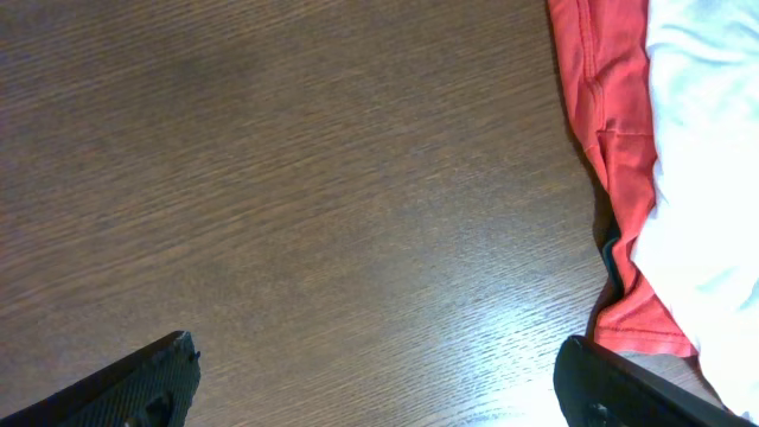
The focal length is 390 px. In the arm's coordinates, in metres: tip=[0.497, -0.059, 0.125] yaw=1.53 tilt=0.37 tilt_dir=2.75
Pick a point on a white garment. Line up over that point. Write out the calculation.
White garment: at (696, 247)
Where the gripper would land: (346, 254)
Offset right in the image ≈ 0.211 m
Offset up in the image ≈ 0.004 m
Image right, in the arm's axes = (cos(yaw), sin(yaw)) = (cos(1.53), sin(1.53)) = (0.041, 0.999)
Image up, in the arm's axes = (-sin(yaw), cos(yaw)) = (-0.999, 0.041)
Move = offset right × image right + offset up × image up = 0.211 × (0.041, 0.999) + 0.004 × (-0.999, 0.041) = (0.005, 0.211) m
Goal = tip + move = (0.497, -0.059) + (0.005, 0.211) = (0.502, 0.152) m
Distance to move = √(0.005² + 0.211²) = 0.211 m
Lined up to begin with (within 0.02 m)? 0.211 ≥ 0.02, so no
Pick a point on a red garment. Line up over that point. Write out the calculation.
Red garment: at (599, 25)
Where the gripper would land: (346, 254)
Offset right in the image ≈ 0.148 m
Offset up in the image ≈ 0.135 m
Image right, in the arm's axes = (cos(yaw), sin(yaw)) = (cos(1.53), sin(1.53)) = (0.041, 0.999)
Image up, in the arm's axes = (-sin(yaw), cos(yaw)) = (-0.999, 0.041)
Move = offset right × image right + offset up × image up = 0.148 × (0.041, 0.999) + 0.135 × (-0.999, 0.041) = (-0.129, 0.153) m
Goal = tip + move = (0.497, -0.059) + (-0.129, 0.153) = (0.368, 0.094) m
Distance to move = √((-0.129)² + 0.153²) = 0.200 m
Lined up to begin with (within 0.02 m)? 0.200 ≥ 0.02, so no
